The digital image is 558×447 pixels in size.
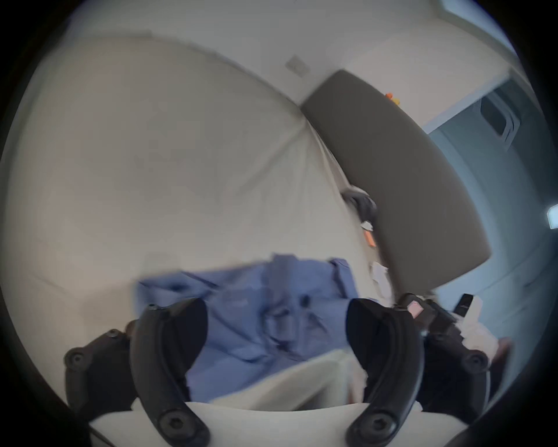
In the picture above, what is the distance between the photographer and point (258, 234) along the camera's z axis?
27.8 centimetres

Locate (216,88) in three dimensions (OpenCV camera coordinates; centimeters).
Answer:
(-22.3, -48.0, 42.6)

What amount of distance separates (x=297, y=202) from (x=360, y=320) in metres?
0.34

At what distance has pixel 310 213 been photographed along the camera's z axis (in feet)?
1.37

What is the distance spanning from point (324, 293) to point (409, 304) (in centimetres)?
15.4

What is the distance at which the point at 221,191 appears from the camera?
10.56 inches

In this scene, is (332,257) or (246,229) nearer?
(246,229)

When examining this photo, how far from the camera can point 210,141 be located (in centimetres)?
30.1

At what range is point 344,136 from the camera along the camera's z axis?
820mm

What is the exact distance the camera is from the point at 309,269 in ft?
0.97

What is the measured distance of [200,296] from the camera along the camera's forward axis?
171mm

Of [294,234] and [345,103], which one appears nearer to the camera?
[294,234]

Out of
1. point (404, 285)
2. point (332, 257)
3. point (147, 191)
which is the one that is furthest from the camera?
point (404, 285)

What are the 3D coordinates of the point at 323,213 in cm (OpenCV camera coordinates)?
(12.8, -3.2, 46.5)

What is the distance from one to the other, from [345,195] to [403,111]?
0.59m

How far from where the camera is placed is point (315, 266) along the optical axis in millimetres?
304

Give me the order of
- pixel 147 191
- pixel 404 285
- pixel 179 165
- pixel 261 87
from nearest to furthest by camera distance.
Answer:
pixel 147 191
pixel 179 165
pixel 404 285
pixel 261 87

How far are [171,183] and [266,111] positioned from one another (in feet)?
1.83

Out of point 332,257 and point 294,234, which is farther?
point 332,257

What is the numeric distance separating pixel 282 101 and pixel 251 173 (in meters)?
0.86

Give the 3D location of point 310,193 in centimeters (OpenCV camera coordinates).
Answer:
(9.1, -8.9, 46.9)

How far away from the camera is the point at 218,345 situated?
5.73 inches

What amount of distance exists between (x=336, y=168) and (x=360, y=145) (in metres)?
0.19
